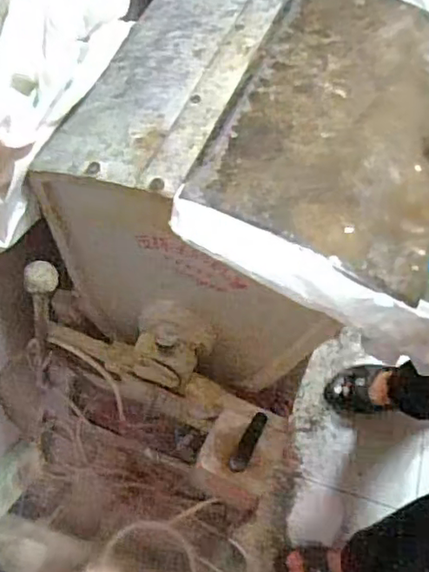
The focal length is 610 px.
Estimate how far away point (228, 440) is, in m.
0.759
